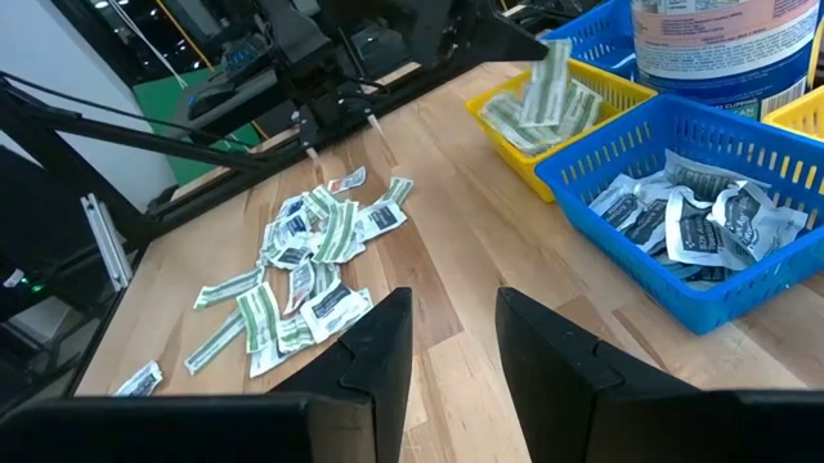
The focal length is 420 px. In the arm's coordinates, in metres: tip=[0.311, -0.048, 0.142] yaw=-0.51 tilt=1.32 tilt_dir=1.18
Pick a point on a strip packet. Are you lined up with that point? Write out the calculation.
Strip packet: pixel (549, 79)
Where the gripper would land if lowered straight down: below the image
Gap right in the image ≈ 0.083 m
Gap up in the image ≈ 0.308 m
Image right, in the arm's axes = (cos(yaw), sin(yaw)) = (cos(-0.51), sin(-0.51)) = (0.873, -0.488)
Image up, in the arm's axes = (-sin(yaw), cos(yaw)) = (0.488, 0.873)
Move = gap right × image right + gap up × image up = 0.083 × (0.873, -0.488) + 0.308 × (0.488, 0.873) = (0.223, 0.228) m
New position = tip + move = (0.311, -0.048) + (0.223, 0.228) = (0.534, 0.180) m
Distance to move = √(0.223² + 0.228²) = 0.319 m
Lined up (within 0.02 m)? 0.319 ≥ 0.02, so no
